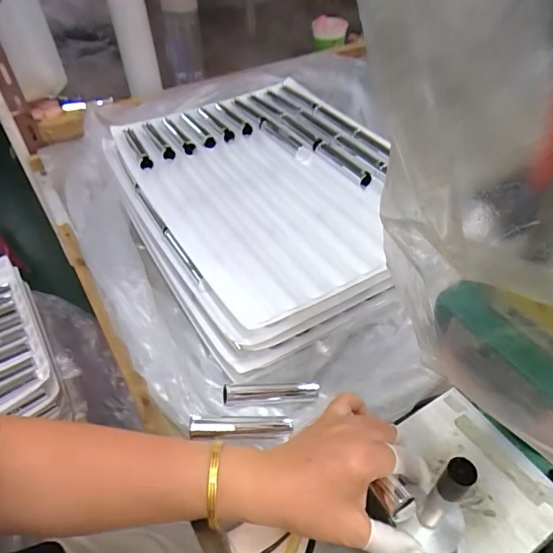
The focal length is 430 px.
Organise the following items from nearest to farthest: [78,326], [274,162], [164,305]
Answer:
1. [164,305]
2. [274,162]
3. [78,326]

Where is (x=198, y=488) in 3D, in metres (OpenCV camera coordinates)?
(-0.055, 0.150, 0.306)

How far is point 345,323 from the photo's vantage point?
0.436m

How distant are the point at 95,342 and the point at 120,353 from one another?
385 mm

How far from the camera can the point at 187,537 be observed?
468 millimetres

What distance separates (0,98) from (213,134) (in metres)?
0.368

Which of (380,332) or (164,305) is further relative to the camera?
(164,305)

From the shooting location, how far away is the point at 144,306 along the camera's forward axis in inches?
18.21

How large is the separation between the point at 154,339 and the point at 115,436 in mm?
127

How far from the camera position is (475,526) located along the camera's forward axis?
1.042 ft

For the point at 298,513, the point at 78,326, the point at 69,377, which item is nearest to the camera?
the point at 298,513

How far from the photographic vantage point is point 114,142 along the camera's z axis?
0.630 metres

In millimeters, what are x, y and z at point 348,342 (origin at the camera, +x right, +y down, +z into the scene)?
(72, 67, 434)

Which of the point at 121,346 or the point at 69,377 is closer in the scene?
the point at 121,346

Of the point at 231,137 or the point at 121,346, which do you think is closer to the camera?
the point at 121,346

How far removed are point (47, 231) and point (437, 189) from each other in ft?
7.195

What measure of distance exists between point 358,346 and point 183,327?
0.188 metres

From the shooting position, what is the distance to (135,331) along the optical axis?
17.22 inches

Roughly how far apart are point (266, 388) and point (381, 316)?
0.134 metres

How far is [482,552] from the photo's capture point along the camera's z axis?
1.009 feet

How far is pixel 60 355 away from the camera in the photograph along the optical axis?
28.46 inches

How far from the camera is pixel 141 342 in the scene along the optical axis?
0.429 m

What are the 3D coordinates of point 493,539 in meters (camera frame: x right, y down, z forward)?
(0.157, 0.190, 0.313)
